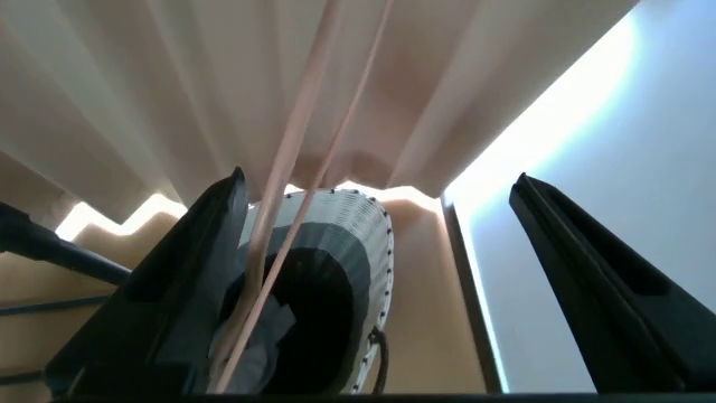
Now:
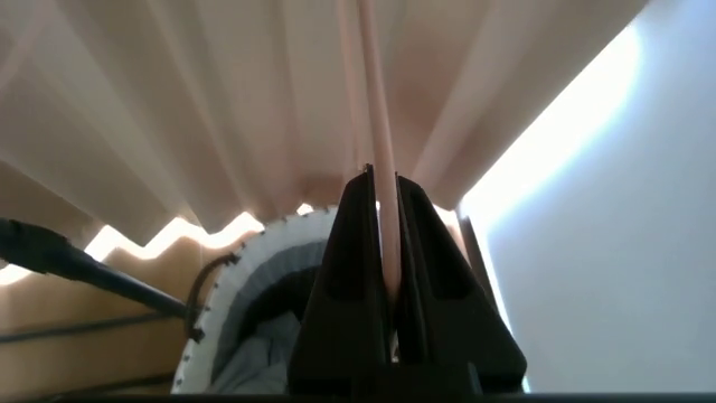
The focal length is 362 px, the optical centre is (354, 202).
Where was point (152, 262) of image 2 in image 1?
[128, 239]
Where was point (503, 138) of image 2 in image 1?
[492, 126]
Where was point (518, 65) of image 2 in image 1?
[512, 53]
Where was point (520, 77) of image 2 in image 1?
[513, 65]
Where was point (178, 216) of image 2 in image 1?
[157, 192]
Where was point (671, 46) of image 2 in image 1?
[665, 41]
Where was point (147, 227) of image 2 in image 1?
[124, 203]
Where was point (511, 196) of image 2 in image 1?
[497, 185]
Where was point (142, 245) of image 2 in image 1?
[119, 222]
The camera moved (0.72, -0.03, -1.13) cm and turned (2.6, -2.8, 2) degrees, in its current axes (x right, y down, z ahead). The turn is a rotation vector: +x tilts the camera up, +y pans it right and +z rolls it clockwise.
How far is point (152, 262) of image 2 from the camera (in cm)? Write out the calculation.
Match in image 1: (128, 239)
Lens distortion: small
With the camera's turn undone = (128, 239) rotated by (-2.6, 2.8, -2) degrees = (152, 262)
Disparity in x = 152 − 152 = 0 px, too small to triangulate
Depth by eye ≈ 97.8 cm
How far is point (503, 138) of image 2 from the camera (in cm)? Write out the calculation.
Match in image 1: (492, 126)
Lens distortion: small
With the camera's turn undone = (492, 126) rotated by (-2.6, 2.8, -2) degrees = (509, 137)
Disparity in x = 509 − 503 = 6 px, too small to triangulate
Depth by eye ≈ 80.1 cm
